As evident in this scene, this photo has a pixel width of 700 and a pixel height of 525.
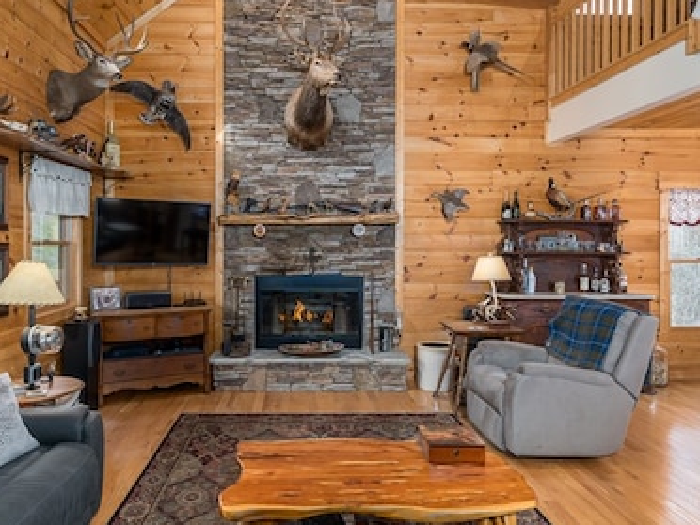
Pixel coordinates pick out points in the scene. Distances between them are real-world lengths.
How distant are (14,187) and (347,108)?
132 inches

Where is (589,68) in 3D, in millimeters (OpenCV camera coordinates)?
(2185, -1784, 5458)

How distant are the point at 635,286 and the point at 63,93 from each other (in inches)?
229

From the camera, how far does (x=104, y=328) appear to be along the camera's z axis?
16.2 feet

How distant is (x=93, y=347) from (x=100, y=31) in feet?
9.74

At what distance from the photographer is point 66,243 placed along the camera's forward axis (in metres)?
5.14

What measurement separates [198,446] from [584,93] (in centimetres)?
456

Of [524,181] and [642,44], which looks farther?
[524,181]

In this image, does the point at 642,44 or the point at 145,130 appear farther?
the point at 145,130

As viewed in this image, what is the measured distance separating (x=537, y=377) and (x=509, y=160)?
10.2ft

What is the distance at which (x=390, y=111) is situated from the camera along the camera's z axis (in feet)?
20.1

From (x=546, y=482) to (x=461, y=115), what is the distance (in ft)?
12.8

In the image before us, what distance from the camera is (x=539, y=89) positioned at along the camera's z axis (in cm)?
632

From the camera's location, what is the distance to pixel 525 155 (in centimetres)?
632

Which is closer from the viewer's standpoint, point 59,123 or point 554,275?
point 59,123

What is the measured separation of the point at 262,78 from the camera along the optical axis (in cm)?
597

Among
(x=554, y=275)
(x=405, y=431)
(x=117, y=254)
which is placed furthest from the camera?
(x=554, y=275)

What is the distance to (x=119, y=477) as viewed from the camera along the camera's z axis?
11.3ft

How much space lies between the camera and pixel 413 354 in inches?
243

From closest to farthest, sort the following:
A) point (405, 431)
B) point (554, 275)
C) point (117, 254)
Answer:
point (405, 431)
point (117, 254)
point (554, 275)

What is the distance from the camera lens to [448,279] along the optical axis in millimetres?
6235

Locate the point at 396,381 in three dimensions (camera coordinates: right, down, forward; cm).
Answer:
(43, 113, 567)

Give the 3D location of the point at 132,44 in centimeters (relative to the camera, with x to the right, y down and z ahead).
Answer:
(-224, -225, 578)
